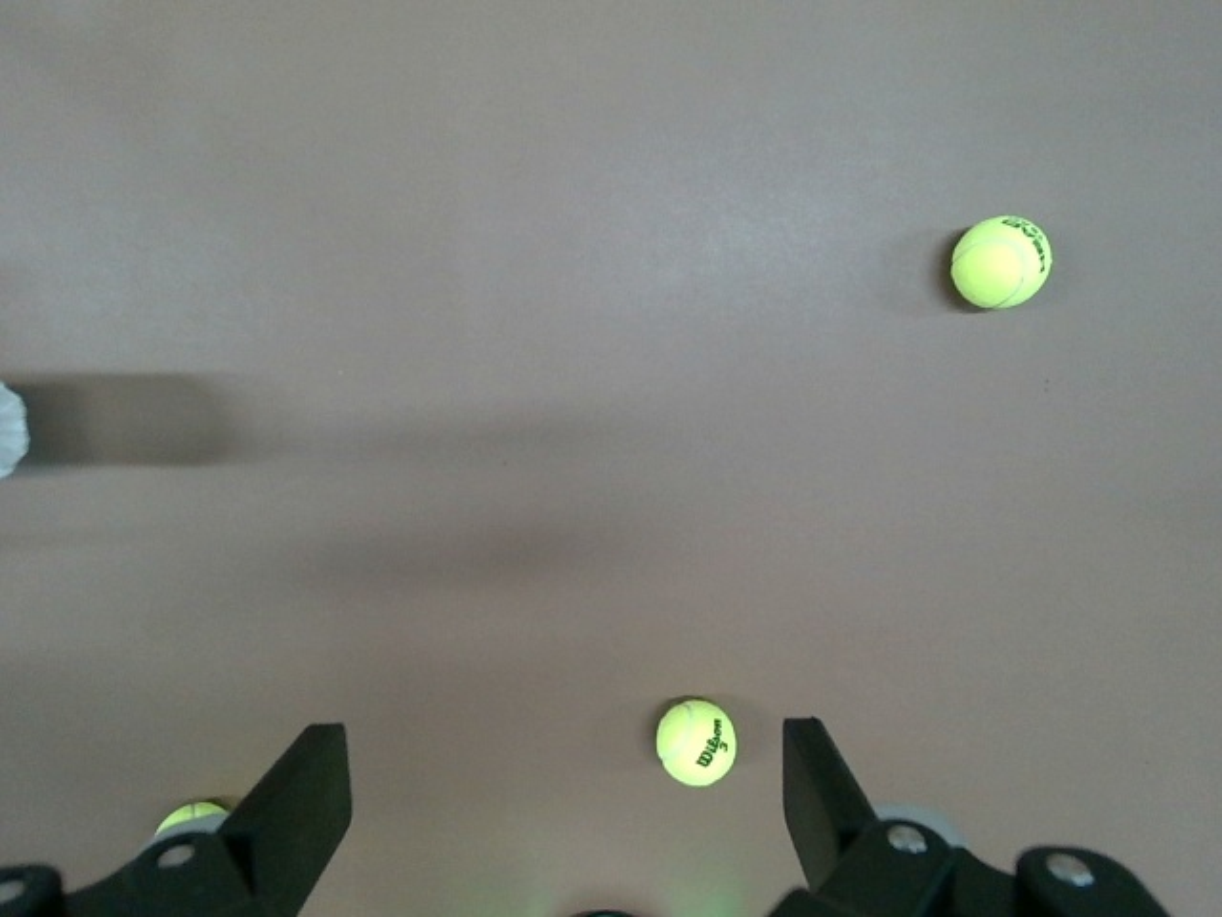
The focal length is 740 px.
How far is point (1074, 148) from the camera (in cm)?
56.3
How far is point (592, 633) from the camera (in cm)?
65.4
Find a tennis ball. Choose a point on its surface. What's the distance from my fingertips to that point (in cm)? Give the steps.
Where the fingertips would meet: at (567, 730), depth ≈ 16.4 cm
Tennis ball: at (1003, 256), depth ≈ 53.9 cm
Forward = object depth − fingertip depth = 53.9 − 16.4 = 37.5 cm
Right of the fingertips ≈ 29.6 cm
Down from the fingertips ≈ -21.0 cm
Straight-line distance = √(forward² + right² + down²) = √(37.5² + 29.6² + (-21.0)²) = 52.2 cm
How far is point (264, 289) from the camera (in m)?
0.598
